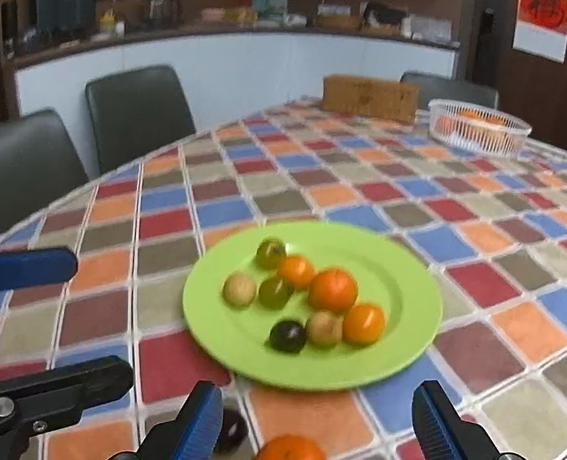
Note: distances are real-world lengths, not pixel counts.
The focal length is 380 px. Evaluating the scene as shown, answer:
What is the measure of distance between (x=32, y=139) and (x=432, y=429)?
0.998 meters

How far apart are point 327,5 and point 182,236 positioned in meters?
2.148

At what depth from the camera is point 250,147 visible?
2.365ft

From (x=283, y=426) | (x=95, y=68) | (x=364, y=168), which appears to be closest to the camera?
(x=283, y=426)

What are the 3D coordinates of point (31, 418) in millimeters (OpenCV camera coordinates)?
(-75, 51, 84)

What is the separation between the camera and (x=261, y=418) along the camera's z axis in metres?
0.227

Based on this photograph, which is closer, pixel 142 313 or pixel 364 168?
pixel 142 313

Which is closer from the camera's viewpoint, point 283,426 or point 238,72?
point 283,426

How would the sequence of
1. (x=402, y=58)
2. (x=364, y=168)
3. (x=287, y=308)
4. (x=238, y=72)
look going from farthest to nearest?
1. (x=402, y=58)
2. (x=238, y=72)
3. (x=364, y=168)
4. (x=287, y=308)

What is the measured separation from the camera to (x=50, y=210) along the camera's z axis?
0.506 meters

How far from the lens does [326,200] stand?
509 millimetres

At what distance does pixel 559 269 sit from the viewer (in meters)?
0.379

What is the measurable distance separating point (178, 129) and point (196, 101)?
281mm

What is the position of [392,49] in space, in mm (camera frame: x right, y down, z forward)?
(538, -955, 1786)

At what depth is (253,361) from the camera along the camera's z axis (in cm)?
24.9

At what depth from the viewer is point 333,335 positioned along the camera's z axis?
0.864 feet

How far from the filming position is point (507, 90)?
6.371 feet

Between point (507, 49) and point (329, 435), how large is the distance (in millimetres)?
2409

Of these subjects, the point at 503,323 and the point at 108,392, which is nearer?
the point at 108,392

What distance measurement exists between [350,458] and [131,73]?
1223 millimetres

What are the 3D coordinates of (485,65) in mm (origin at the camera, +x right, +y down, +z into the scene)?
(1174, -1045, 1946)

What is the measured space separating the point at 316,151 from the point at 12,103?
84.5 cm

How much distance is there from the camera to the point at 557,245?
42.9 centimetres
